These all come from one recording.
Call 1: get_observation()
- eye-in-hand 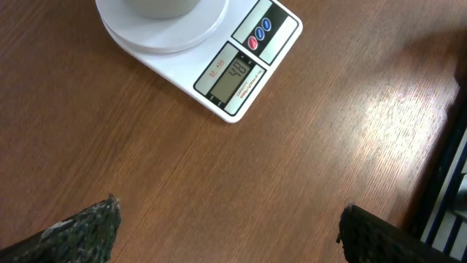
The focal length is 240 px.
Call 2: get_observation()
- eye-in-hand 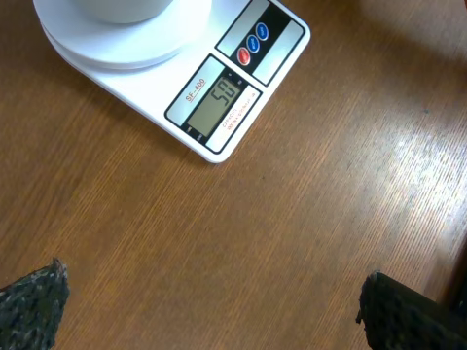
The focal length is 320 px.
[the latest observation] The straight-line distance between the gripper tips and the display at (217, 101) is 193 mm.
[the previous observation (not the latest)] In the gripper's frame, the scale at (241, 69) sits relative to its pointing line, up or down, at 17 mm up.
